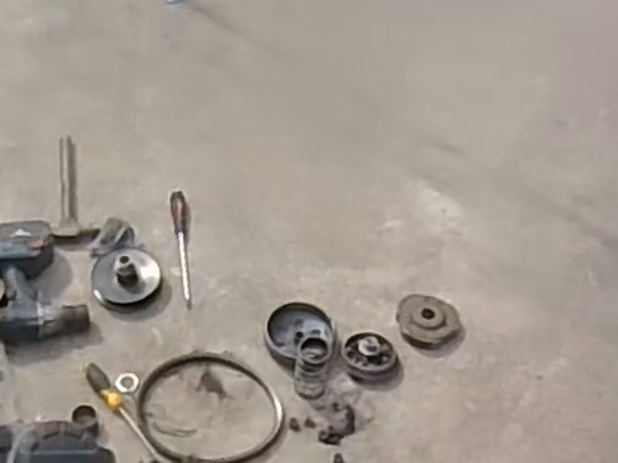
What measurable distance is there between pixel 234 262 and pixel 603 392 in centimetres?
66.5

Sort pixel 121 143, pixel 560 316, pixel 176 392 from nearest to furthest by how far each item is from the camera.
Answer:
pixel 176 392 → pixel 560 316 → pixel 121 143

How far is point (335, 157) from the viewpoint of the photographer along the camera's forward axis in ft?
6.110

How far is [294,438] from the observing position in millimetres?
1429

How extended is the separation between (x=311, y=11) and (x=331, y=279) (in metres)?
0.776

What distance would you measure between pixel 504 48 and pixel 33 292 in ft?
3.938

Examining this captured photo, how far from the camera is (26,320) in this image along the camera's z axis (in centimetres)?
146.8

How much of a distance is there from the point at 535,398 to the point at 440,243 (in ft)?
1.116

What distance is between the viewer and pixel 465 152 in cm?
183.7

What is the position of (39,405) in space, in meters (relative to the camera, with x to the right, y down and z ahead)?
(-0.444, 0.285, 1.399)

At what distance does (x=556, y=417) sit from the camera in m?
1.492

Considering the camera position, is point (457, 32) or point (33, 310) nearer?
point (33, 310)

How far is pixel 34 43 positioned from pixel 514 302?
1.172 metres

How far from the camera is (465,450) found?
56.63 inches

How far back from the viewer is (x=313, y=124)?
1926mm

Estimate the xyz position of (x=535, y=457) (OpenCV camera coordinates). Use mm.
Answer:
(349, 356, 1447)

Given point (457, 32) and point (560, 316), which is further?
point (457, 32)

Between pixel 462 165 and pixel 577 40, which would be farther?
pixel 577 40

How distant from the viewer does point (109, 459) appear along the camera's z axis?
1298mm

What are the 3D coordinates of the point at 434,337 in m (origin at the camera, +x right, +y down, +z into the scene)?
(0.208, 0.182, 1.560)

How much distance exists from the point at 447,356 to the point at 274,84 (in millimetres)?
777

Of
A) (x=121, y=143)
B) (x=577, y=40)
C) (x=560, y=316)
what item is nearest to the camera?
(x=560, y=316)

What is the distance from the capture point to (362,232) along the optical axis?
172.0cm
